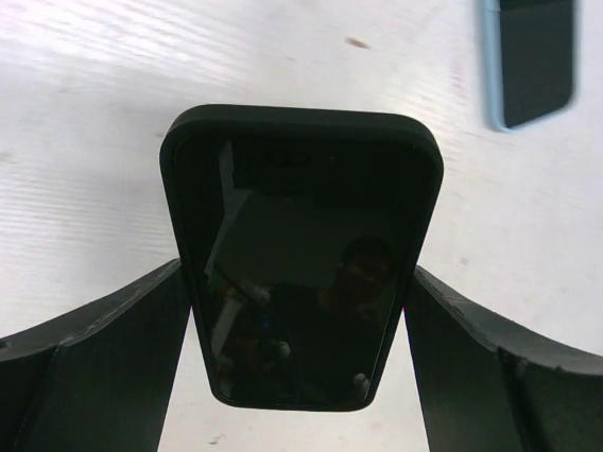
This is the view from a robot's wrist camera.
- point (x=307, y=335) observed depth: 15.2 cm
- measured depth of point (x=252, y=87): 23.0 cm
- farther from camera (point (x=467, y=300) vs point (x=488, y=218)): Point (x=488, y=218)
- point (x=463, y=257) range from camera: 32.5 cm
